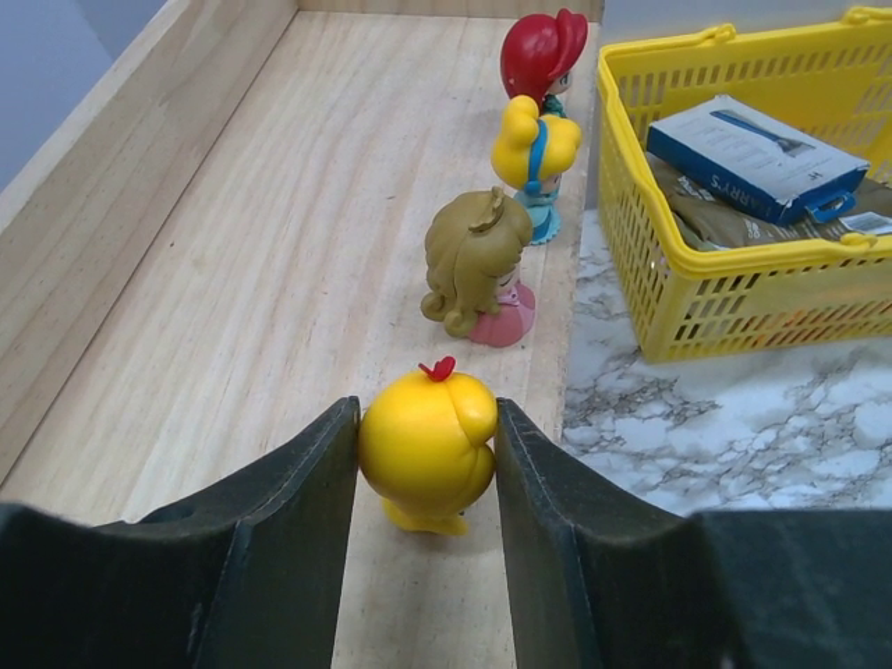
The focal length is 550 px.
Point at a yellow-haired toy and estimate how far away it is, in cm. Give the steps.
Position in the image: (537, 147)
Edge pixels: (490, 160), (561, 178)
Span in the image = √((561 - 490)² + (178 - 160)²) = 73 px
Real span ≈ 2.6 cm
Depth = focal length × real span / span in the image = 550 × 2.6 / 73 = 19.6 cm
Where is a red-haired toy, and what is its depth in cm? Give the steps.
Position in the image: (544, 45)
Edge pixels: (503, 47), (573, 66)
Span in the image = √((573 - 503)² + (66 - 47)²) = 73 px
Real span ≈ 3.0 cm
Depth = focal length × real span / span in the image = 550 × 3.0 / 73 = 22.6 cm
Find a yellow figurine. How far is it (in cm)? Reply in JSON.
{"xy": [425, 431], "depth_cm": 13.1}
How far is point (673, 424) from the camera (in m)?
0.624
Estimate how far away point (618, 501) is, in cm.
7.9
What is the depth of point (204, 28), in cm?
25.5
